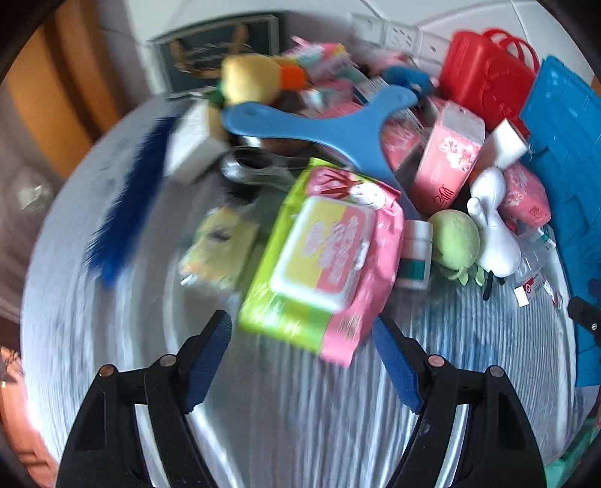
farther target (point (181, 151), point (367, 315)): point (181, 151)
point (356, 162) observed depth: 22.1cm
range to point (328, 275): 17.6cm
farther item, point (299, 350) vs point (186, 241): point (186, 241)
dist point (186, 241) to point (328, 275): 15.4cm
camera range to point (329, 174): 21.3cm
